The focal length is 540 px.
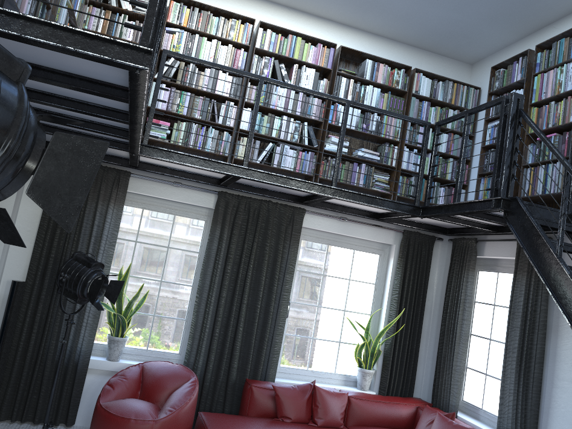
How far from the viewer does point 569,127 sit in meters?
4.40

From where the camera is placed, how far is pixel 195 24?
17.1 ft

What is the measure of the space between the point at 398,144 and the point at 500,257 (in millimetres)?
1565

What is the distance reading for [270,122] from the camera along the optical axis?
17.7 feet

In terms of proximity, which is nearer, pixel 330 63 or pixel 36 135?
pixel 36 135

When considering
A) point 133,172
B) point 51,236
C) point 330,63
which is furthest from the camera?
point 330,63

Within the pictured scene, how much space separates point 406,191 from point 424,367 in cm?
197

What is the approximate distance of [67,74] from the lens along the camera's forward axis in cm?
270

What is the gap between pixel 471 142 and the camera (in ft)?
19.8

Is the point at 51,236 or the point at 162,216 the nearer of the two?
the point at 51,236

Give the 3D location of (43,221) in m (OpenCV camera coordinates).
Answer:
(-2.22, 0.06, 4.92)

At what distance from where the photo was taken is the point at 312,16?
5.85 meters

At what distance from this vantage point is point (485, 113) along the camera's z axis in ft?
17.9

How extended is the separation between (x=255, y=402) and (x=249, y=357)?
44 centimetres

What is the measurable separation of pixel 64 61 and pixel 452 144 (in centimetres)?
451

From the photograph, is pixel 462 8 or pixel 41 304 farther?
pixel 462 8

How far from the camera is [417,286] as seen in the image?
5.92 m

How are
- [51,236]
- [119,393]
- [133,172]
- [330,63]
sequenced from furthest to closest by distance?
1. [330,63]
2. [133,172]
3. [51,236]
4. [119,393]

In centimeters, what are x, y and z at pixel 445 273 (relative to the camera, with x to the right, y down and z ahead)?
(182, 67, 612)

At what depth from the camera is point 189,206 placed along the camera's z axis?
5.50 metres

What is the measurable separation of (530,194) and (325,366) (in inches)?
109

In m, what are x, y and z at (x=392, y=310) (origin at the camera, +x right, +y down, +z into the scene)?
(1.16, 1.04, 5.86)

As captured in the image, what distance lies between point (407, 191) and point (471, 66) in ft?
6.25
